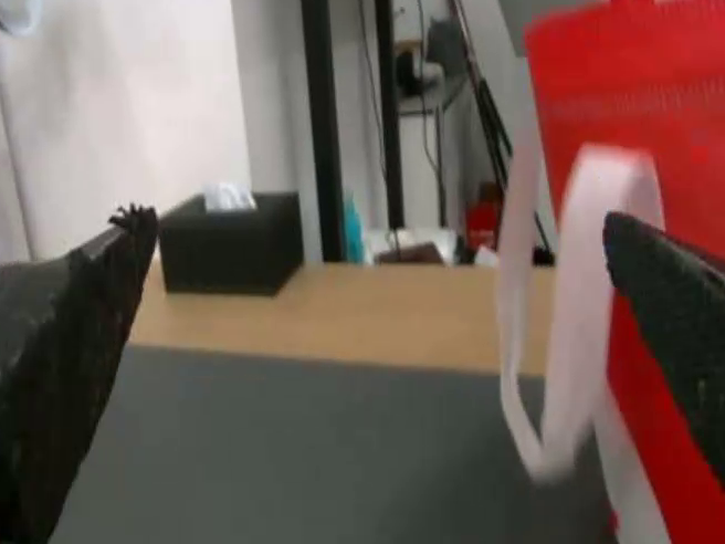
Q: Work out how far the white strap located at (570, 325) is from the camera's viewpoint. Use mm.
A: 223 mm.
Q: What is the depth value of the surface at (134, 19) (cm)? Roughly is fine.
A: 91 cm.
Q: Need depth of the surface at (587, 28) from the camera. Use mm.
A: 196 mm.
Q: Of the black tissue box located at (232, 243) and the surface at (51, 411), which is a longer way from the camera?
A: The black tissue box located at (232, 243).
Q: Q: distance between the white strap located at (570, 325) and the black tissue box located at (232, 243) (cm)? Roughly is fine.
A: 66 cm.
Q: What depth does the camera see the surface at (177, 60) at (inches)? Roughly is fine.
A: 36 in.
